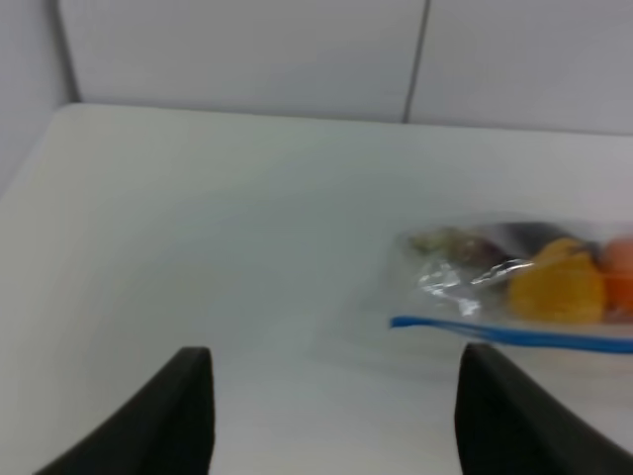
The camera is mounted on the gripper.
### Compare pixel (178,50) with pixel (376,287): which one is closer to the camera?
A) pixel (178,50)
B) pixel (376,287)
B

